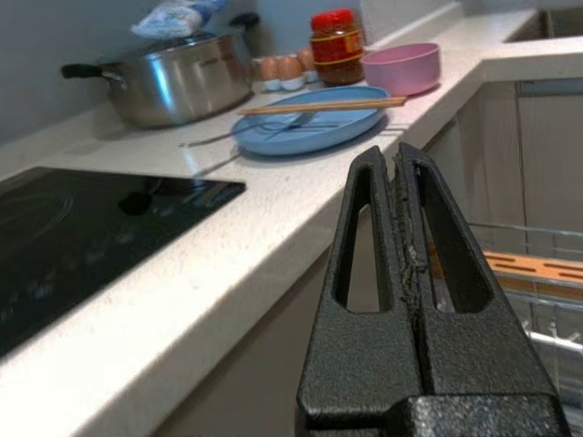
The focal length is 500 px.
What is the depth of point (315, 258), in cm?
44.4
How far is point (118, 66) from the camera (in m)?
0.73
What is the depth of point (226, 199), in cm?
48.3
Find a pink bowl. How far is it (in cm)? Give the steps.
Position in the image: (401, 69)
Edges: (365, 77), (440, 64)
Apparent span = sqrt((440 - 365)**2 + (77 - 64)**2) = 76 px
Real span ~ 10.4 cm
Distance = focal length * real span / apparent span = 500 * 10.4 / 76 = 68.4 cm
